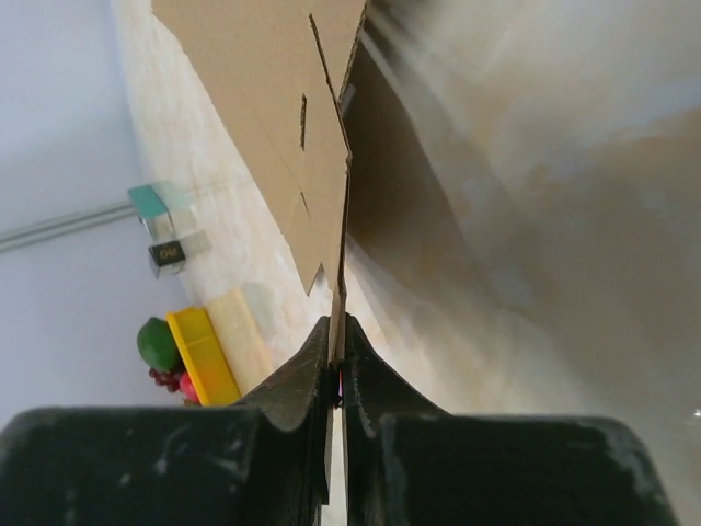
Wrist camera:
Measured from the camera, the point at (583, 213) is 9.1 cm away.
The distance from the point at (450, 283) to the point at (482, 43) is 7.0 cm.
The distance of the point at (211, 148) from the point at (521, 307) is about 28.6 cm.
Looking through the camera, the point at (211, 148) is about 33.3 cm away.
